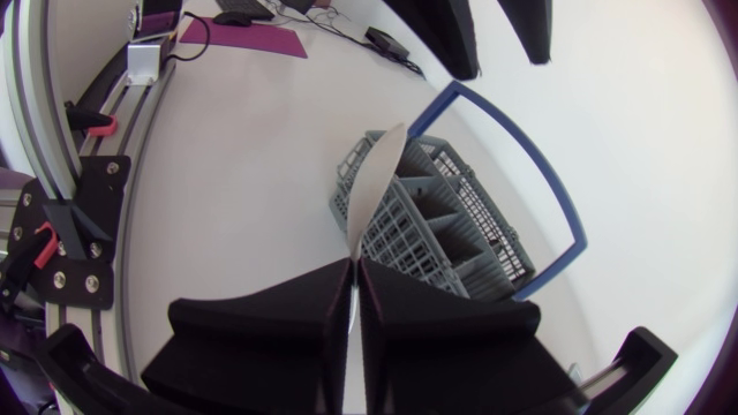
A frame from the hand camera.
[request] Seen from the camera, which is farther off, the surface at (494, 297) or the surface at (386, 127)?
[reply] The surface at (386, 127), it's more distant.
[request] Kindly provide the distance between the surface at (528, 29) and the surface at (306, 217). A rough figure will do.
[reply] Looks like 29 cm.
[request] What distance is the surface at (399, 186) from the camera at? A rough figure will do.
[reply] That's 23 cm.
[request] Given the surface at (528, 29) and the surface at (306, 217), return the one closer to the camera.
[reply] The closer one is the surface at (528, 29).
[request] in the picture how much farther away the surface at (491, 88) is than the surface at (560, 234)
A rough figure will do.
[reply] About 19 cm further away.
